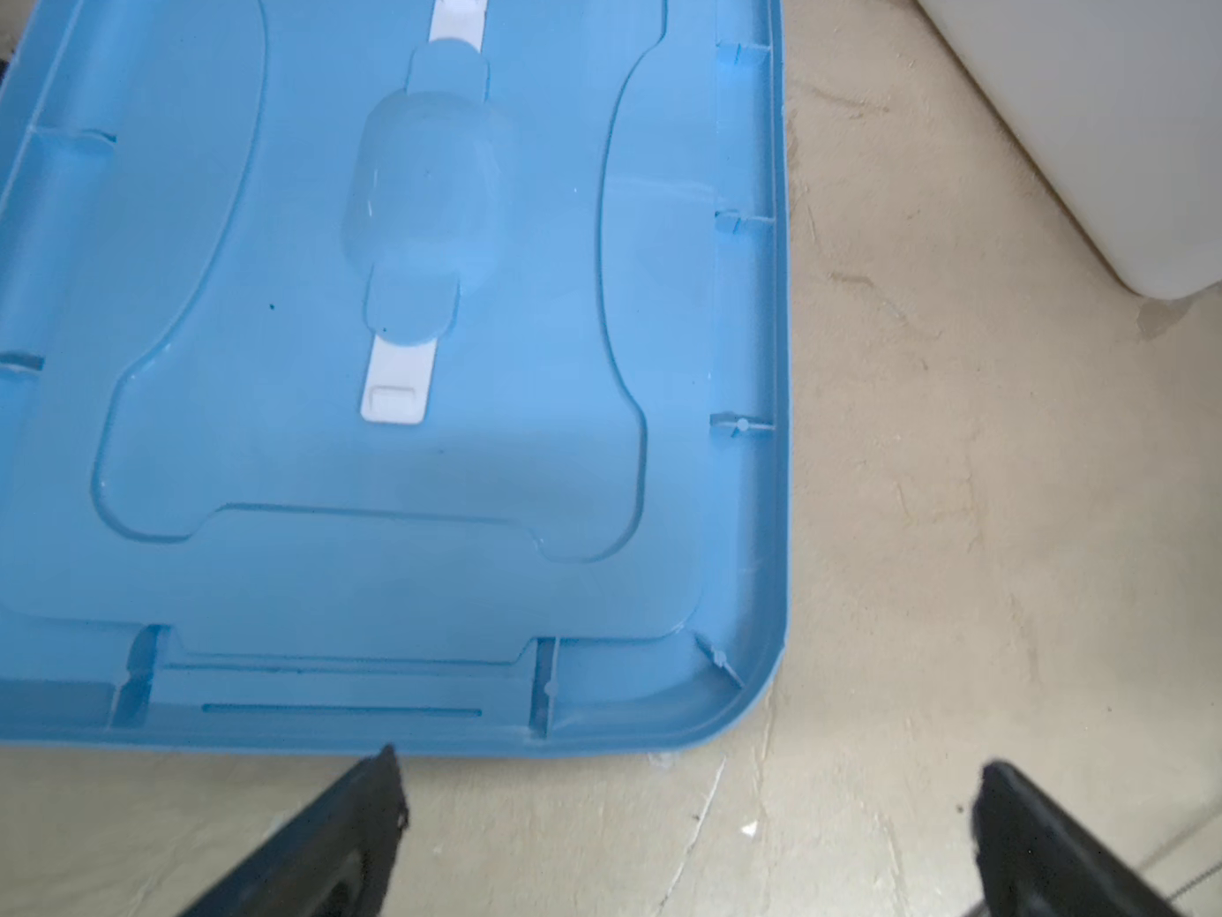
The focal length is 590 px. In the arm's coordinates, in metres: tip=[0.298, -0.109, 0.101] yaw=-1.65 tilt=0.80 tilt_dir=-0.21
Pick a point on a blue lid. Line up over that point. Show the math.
Blue lid: pixel (334, 412)
Where the gripper would land: (645, 749)
Offset right in the image ≈ -0.096 m
Offset up in the image ≈ 0.090 m
Image right, in the arm's axes = (cos(yaw), sin(yaw)) = (cos(-1.65), sin(-1.65)) = (-0.079, -0.997)
Image up, in the arm's axes = (-sin(yaw), cos(yaw)) = (0.997, -0.079)
Move = offset right × image right + offset up × image up = -0.096 × (-0.079, -0.997) + 0.090 × (0.997, -0.079) = (0.097, 0.089) m
New position = tip + move = (0.298, -0.109) + (0.097, 0.089) = (0.395, -0.020) m
Distance to move = √(0.097² + 0.089²) = 0.132 m
Already lined up (within 0.02 m)? 0.132 ≥ 0.02, so no
